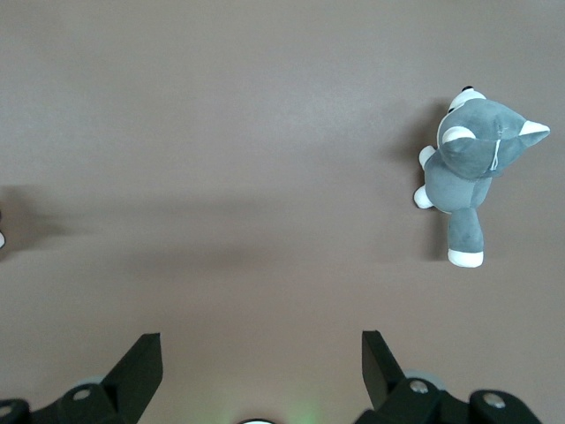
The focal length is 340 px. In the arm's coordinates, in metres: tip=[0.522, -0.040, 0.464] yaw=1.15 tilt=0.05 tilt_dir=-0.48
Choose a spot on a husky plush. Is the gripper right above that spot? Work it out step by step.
Husky plush: at (483, 136)
Spot straight below the gripper: (276, 203)
Gap right in the image ≈ 0.283 m
Gap up in the image ≈ 0.107 m
Image right, in the arm's axes = (cos(yaw), sin(yaw)) = (cos(1.15), sin(1.15)) = (0.408, 0.913)
Image up, in the arm's axes = (-sin(yaw), cos(yaw)) = (-0.913, 0.408)
Move = gap right · image right + gap up · image up = 0.283 · (0.408, 0.913) + 0.107 · (-0.913, 0.408) = (0.018, 0.302) m
Target = tip + move = (0.522, -0.040) + (0.018, 0.302) = (0.540, 0.262) m
Distance to move = √(0.018² + 0.302²) = 0.303 m
Lined up (within 0.02 m)? 0.303 ≥ 0.02, so no
